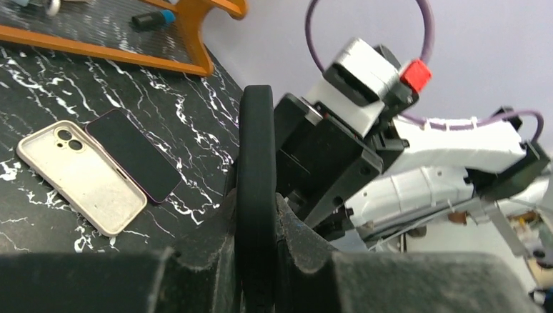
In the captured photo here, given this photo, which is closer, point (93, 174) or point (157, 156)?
point (93, 174)

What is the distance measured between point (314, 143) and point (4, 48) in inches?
16.34

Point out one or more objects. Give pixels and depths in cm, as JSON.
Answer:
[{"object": "empty beige case", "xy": [82, 176], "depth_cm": 36.8}, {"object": "dark handset", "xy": [134, 154], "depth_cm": 43.8}]

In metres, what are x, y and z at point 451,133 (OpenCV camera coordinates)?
(0.226, -0.030, 0.408)

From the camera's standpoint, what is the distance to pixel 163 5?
25.33 inches

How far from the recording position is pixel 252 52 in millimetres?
762

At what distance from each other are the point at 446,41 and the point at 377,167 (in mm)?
538

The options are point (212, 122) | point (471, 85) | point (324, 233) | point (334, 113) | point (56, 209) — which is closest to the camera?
point (334, 113)

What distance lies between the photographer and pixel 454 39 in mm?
634

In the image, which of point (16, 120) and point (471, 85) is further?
point (471, 85)

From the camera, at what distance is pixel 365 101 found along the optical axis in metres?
0.229

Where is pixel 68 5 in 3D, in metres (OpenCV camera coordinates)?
(-0.331, -0.241, 0.472)

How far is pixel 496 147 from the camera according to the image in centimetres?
41.1

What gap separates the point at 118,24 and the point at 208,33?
26.9 cm

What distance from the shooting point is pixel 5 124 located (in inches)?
13.05

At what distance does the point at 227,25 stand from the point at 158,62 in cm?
26.7

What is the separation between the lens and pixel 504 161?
43.0cm

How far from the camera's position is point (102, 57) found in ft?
1.516
